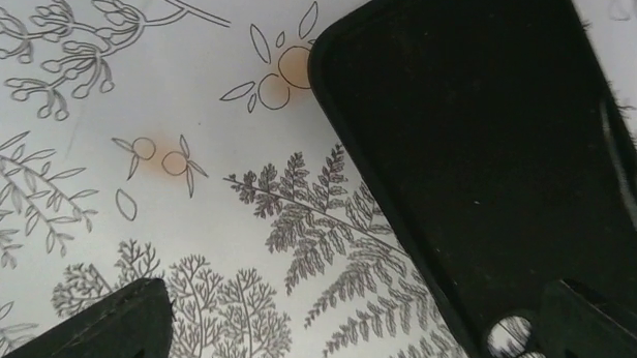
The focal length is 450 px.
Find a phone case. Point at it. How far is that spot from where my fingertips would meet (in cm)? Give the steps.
Where the fingertips would meet: at (357, 302), depth ≈ 9.5 cm
Phone case: at (498, 152), depth ≈ 14.0 cm
Forward = object depth - fingertip depth = 14.0 - 9.5 = 4.5 cm
Right of the fingertips ≈ 4.5 cm
Down from the fingertips ≈ -3.1 cm
Total distance = sqrt(forward^2 + right^2 + down^2) = sqrt(4.5^2 + 4.5^2 + (-3.1)^2) = 7.1 cm
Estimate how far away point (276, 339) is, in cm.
13.8
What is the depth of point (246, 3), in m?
0.120
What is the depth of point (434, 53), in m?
0.131
